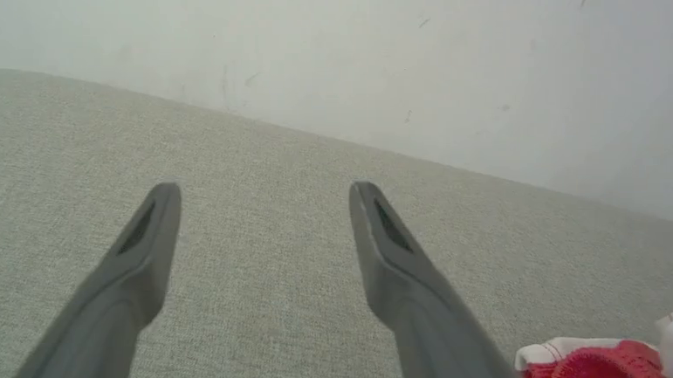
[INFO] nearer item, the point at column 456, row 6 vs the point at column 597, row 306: point at column 597, row 306
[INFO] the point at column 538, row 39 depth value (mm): 574
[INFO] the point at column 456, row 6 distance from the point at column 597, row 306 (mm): 384
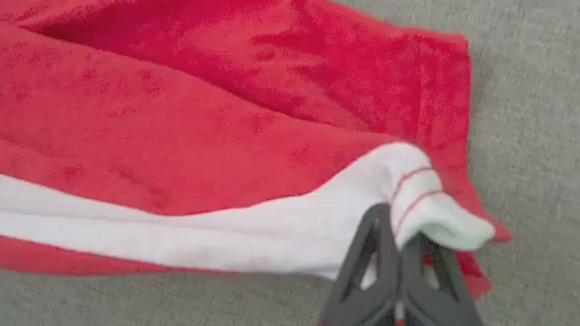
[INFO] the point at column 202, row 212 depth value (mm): 181
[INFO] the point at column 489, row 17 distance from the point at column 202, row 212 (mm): 125
